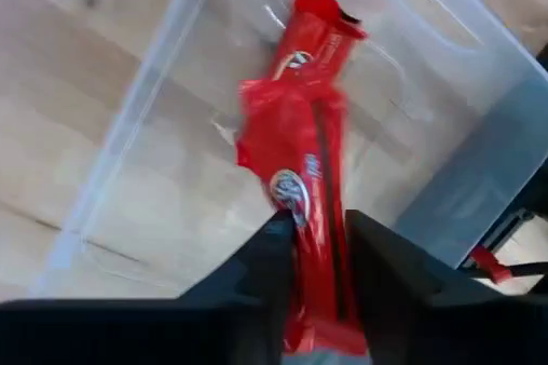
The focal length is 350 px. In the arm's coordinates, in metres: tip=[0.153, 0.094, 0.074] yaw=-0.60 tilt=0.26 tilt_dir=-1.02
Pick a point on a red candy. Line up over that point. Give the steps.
Red candy: pixel (311, 210)
Spot straight below the gripper: (327, 231)
Offset right in the picture ≈ -0.009 m
Offset up in the picture ≈ 0.016 m
Picture right, in the arm's axes = (cos(yaw), sin(yaw)) = (cos(-0.60), sin(-0.60)) = (0.825, -0.565)
Picture up, in the arm's axes = (-sin(yaw), cos(yaw)) = (0.565, 0.825)
Move = offset right · picture right + offset up · picture up = -0.009 · (0.825, -0.565) + 0.016 · (0.565, 0.825) = (0.002, 0.018) m
New position = tip + move = (0.153, 0.094) + (0.002, 0.018) = (0.155, 0.112) m
Length of the move = √(0.002² + 0.018²) = 0.018 m
Lined up before the move (within 0.02 m)? 0.018 < 0.02, so yes
